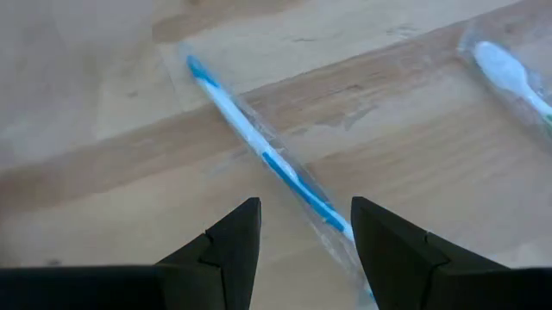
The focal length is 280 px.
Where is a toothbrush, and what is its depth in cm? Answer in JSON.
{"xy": [503, 69], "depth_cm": 15.2}
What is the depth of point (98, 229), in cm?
15.5
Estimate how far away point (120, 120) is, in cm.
15.0
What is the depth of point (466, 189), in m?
0.159
